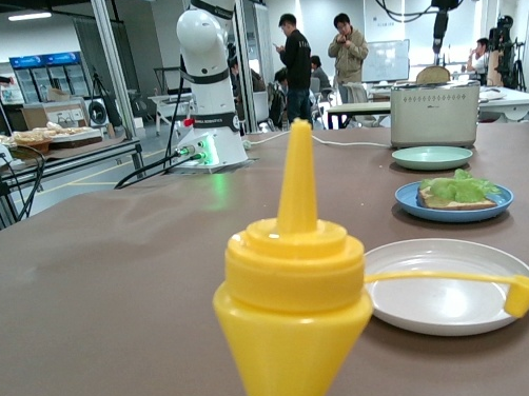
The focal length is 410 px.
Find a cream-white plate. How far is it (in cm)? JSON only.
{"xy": [431, 307], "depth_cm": 42.0}
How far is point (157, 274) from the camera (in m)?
0.551
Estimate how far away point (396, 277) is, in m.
0.477
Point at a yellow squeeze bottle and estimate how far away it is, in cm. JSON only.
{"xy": [291, 302], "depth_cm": 10.1}
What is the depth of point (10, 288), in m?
0.538
